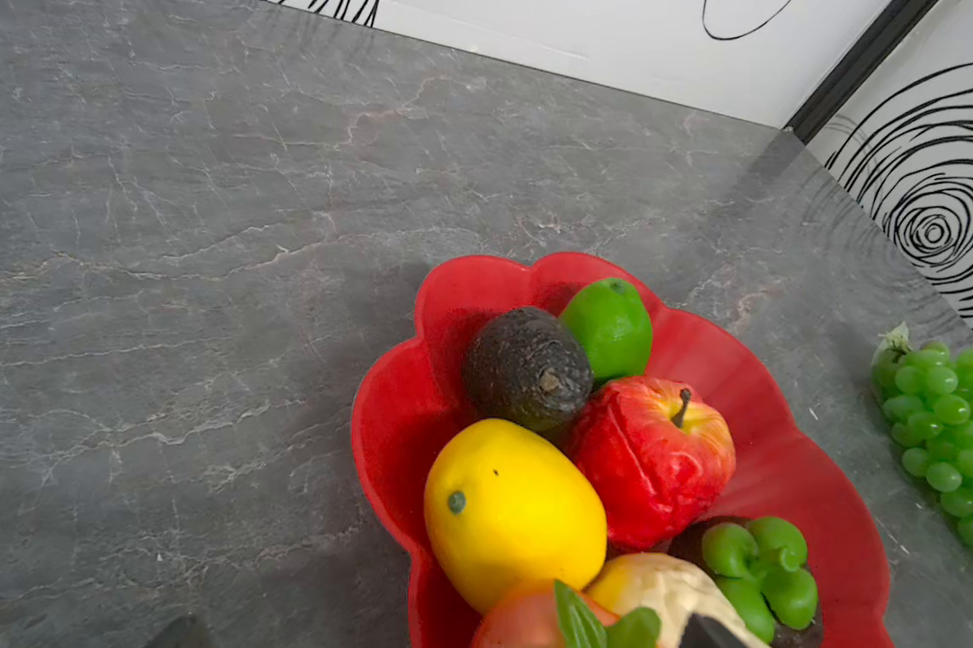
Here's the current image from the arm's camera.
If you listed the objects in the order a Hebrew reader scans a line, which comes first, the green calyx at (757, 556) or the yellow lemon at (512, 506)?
the green calyx
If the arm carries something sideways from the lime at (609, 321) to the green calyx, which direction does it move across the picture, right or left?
right
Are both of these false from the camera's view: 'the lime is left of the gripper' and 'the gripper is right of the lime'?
yes
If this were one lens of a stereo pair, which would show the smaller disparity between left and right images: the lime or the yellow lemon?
the lime
